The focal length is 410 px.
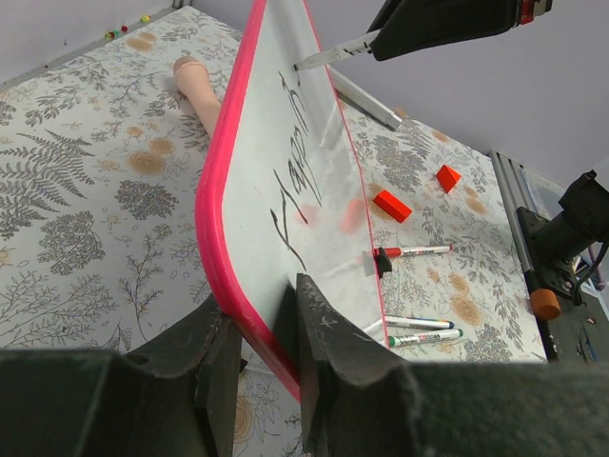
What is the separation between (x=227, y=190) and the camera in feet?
0.37

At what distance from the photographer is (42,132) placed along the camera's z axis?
16.38 inches

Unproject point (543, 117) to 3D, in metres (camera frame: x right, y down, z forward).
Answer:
(0.481, -0.224, 0.860)

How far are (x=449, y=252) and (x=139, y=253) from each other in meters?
0.41

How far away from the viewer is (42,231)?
1.102 feet

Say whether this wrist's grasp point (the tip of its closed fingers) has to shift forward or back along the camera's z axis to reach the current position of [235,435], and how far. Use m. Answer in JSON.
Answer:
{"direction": "forward", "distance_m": 0.143}

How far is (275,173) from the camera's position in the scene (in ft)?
0.54

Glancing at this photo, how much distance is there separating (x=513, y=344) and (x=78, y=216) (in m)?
0.50

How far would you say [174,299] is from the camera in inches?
13.67

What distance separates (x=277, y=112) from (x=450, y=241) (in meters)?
0.47

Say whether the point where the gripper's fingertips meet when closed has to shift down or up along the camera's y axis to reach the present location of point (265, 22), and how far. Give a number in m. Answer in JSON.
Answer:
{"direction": "up", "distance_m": 0.128}

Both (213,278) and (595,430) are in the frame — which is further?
(213,278)

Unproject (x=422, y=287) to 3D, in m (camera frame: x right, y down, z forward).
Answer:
(0.140, 0.070, 0.500)

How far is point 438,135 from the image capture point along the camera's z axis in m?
0.86

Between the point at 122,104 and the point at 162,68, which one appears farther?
the point at 162,68

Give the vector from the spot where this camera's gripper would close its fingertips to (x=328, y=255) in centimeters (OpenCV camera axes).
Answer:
(2.6, -0.6, 6.8)

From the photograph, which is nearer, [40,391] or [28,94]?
[40,391]

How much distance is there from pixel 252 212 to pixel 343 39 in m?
0.80

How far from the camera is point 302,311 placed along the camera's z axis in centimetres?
11.0

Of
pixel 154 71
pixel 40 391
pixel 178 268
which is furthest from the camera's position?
pixel 154 71

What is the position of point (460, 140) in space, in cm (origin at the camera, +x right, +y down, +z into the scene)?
(33.7, -19.2, 91.9)

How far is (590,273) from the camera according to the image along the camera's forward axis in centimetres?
62.8

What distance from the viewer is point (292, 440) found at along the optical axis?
0.31 meters

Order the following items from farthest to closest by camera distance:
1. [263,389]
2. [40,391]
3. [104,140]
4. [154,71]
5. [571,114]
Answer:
[571,114] → [154,71] → [104,140] → [263,389] → [40,391]

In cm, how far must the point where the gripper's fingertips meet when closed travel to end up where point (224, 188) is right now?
5.0

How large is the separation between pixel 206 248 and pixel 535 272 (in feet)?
2.07

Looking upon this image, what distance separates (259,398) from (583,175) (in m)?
0.56
